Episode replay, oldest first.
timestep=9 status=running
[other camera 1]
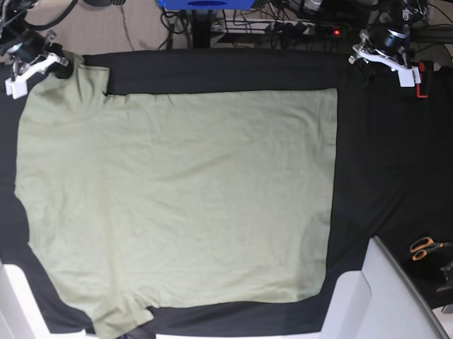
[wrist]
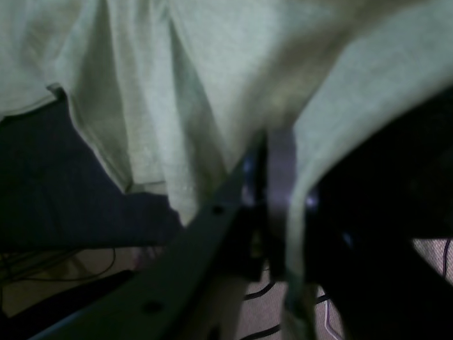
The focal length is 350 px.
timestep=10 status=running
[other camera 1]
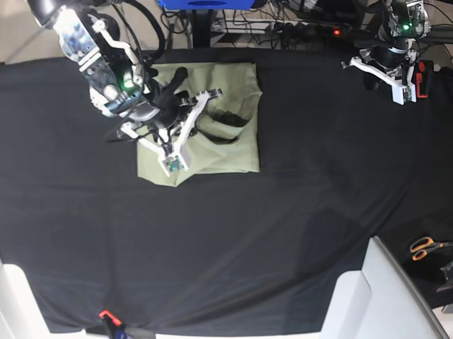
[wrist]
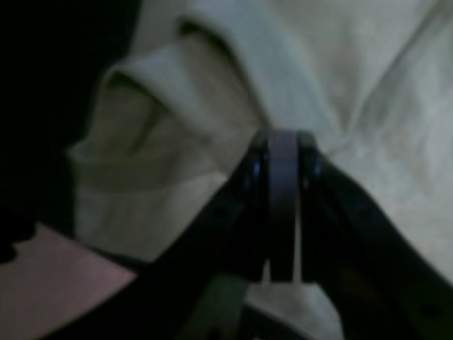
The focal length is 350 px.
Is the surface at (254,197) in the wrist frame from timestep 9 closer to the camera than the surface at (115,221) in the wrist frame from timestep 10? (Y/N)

Y.

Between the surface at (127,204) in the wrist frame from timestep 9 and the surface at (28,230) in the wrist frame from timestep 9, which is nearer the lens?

surface at (127,204) in the wrist frame from timestep 9

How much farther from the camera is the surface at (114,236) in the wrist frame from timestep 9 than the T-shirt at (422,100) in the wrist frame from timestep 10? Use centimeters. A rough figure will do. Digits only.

3

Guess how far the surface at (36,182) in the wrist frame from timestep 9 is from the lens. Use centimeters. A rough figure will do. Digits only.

23

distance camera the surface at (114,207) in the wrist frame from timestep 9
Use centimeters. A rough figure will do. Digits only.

19

